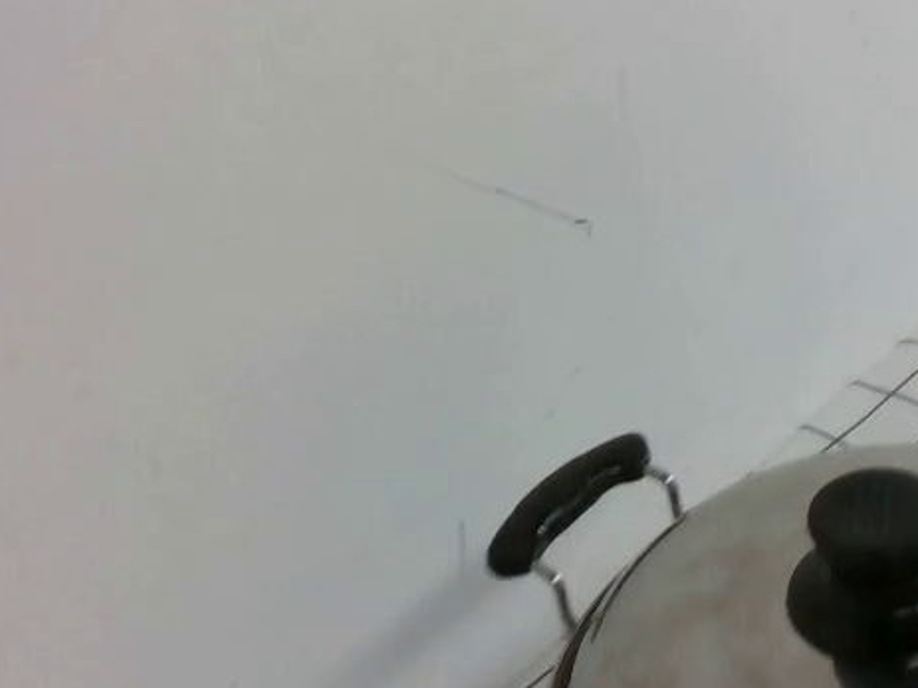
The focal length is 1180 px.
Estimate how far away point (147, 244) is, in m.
0.408
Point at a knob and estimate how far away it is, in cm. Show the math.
Pixel: (877, 522)
Opposite edges: (876, 468), (876, 589)
Size in the image = 589 - 468 = 121 px
Real size ≈ 3.5 cm
Depth = focal length * real size / size in the image = 1180 * 3.5 / 121 = 34.1 cm
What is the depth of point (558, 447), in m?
0.568
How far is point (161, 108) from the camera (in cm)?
39.8
